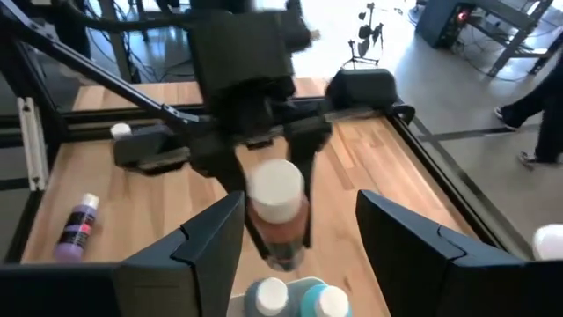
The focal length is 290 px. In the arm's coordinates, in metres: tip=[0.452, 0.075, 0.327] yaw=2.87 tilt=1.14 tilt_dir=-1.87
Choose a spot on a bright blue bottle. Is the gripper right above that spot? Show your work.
Bright blue bottle: at (325, 303)
Spot straight below the gripper: below the picture
Offset right in the picture ≈ 0.040 m
Offset up in the picture ≈ 0.021 m
Picture right, in the arm's axes = (cos(yaw), sin(yaw)) = (cos(2.87), sin(2.87)) = (-0.963, 0.268)
Picture up, in the arm's axes = (-sin(yaw), cos(yaw)) = (-0.268, -0.963)
Move = offset right * picture right + offset up * picture up = 0.040 * (-0.963, 0.268) + 0.021 * (-0.268, -0.963) = (-0.044, -0.010) m
New position = tip + move = (0.452, 0.075) + (-0.044, -0.010) = (0.408, 0.065) m
Distance to move = sqrt((-0.044)^2 + (-0.010)^2) = 0.045 m
Lined up (within 0.02 m)? 0.045 >= 0.02, so no
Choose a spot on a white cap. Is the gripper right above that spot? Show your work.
White cap: at (276, 181)
Spot straight below the gripper: below the picture
Offset right in the picture ≈ -0.012 m
Offset up in the picture ≈ 0.028 m
Picture right, in the arm's axes = (cos(yaw), sin(yaw)) = (cos(2.87), sin(2.87)) = (-0.963, 0.268)
Picture up, in the arm's axes = (-sin(yaw), cos(yaw)) = (-0.268, -0.963)
Move = offset right * picture right + offset up * picture up = -0.012 * (-0.963, 0.268) + 0.028 * (-0.268, -0.963) = (0.004, -0.030) m
New position = tip + move = (0.452, 0.075) + (0.004, -0.030) = (0.456, 0.045) m
Distance to move = sqrt(0.004^2 + (-0.030)^2) = 0.030 m
Lined up (within 0.02 m)? 0.030 >= 0.02, so no
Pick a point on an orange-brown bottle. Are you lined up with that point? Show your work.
Orange-brown bottle: at (278, 208)
Spot straight below the gripper: below the picture
Offset right in the picture ≈ -0.011 m
Offset up in the picture ≈ 0.016 m
Picture right, in the arm's axes = (cos(yaw), sin(yaw)) = (cos(2.87), sin(2.87)) = (-0.963, 0.268)
Picture up, in the arm's axes = (-sin(yaw), cos(yaw)) = (-0.268, -0.963)
Move = offset right * picture right + offset up * picture up = -0.011 * (-0.963, 0.268) + 0.016 * (-0.268, -0.963) = (0.006, -0.018) m
New position = tip + move = (0.452, 0.075) + (0.006, -0.018) = (0.458, 0.057) m
Distance to move = sqrt(0.006^2 + (-0.018)^2) = 0.019 m
Lined up (within 0.02 m)? 0.019 < 0.02, so yes
